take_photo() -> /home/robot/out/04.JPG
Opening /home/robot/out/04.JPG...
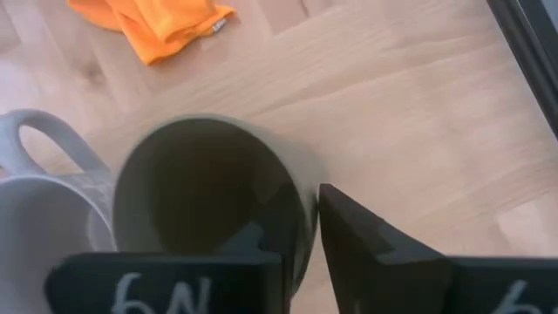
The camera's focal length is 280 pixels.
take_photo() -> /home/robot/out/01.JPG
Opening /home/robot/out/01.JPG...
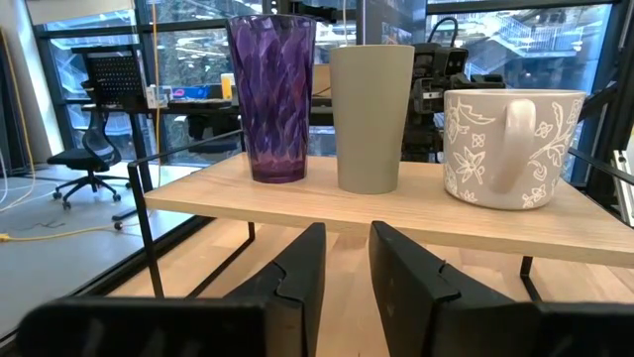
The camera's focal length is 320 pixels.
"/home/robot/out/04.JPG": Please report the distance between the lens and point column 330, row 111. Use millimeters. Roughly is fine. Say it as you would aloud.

two hundred eighteen millimetres

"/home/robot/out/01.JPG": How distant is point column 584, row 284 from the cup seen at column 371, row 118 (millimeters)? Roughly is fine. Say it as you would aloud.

three hundred sixty-two millimetres

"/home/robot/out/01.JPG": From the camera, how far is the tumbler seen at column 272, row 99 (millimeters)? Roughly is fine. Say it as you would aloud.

three hundred nine millimetres

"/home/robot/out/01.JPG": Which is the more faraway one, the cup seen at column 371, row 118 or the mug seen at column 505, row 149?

the cup

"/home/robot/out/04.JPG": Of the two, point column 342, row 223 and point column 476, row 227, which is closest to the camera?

point column 342, row 223

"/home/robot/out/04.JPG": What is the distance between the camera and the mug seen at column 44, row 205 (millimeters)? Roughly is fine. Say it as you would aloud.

one hundred eighty-four millimetres

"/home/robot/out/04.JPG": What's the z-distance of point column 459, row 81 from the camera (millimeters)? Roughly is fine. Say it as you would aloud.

two hundred six millimetres

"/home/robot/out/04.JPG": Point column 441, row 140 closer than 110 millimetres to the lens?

no

